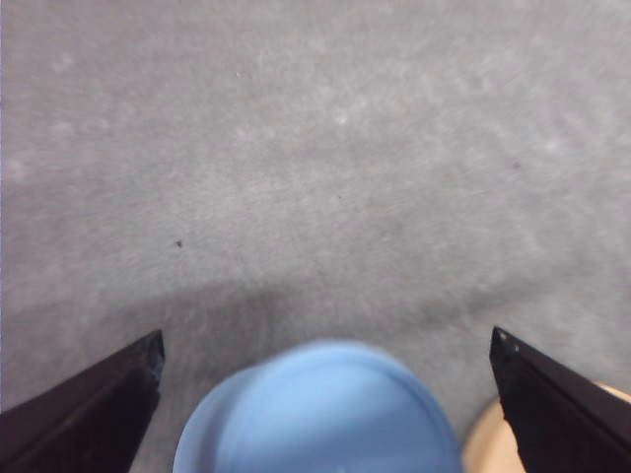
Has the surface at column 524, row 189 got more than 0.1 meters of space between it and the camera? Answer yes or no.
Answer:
yes
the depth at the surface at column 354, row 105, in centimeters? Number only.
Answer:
30.0
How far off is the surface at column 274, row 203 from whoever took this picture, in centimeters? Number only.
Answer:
25.4
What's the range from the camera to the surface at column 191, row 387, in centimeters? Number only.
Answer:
20.3
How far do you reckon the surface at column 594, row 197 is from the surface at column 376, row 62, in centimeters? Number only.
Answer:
17.9
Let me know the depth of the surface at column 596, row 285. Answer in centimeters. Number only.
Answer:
27.8
